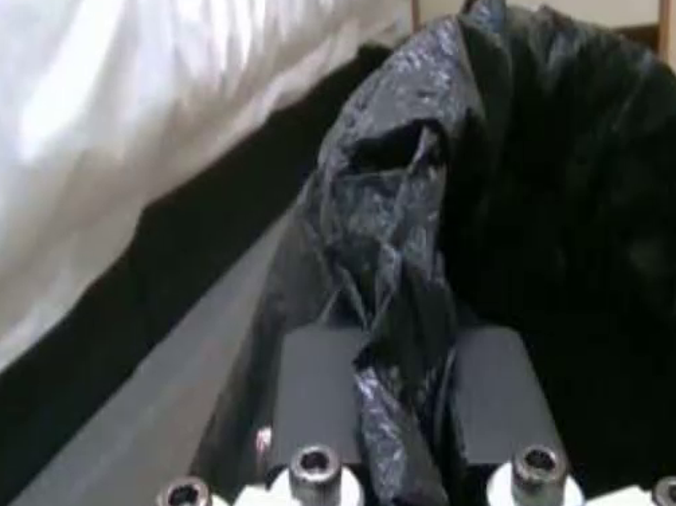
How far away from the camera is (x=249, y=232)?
794 mm

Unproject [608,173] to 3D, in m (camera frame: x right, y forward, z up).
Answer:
(0.079, 0.195, 0.017)

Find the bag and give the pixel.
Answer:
[651, 275]

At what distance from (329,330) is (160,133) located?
0.430 metres

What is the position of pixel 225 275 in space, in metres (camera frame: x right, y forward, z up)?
(-0.128, 0.748, -0.021)

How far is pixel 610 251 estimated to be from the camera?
7.74 inches

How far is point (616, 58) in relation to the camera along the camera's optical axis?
0.184m

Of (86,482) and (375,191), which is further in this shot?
(86,482)

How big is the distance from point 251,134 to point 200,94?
20.1 centimetres

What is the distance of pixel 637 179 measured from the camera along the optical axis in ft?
0.649

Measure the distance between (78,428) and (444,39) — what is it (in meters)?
0.468

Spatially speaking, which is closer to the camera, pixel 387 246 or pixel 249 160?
pixel 387 246

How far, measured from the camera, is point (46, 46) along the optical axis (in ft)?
1.400

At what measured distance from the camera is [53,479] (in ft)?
1.614

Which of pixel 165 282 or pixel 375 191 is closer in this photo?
pixel 375 191

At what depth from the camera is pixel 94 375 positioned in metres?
0.542

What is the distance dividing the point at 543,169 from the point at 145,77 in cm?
38.7

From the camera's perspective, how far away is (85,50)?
454 millimetres
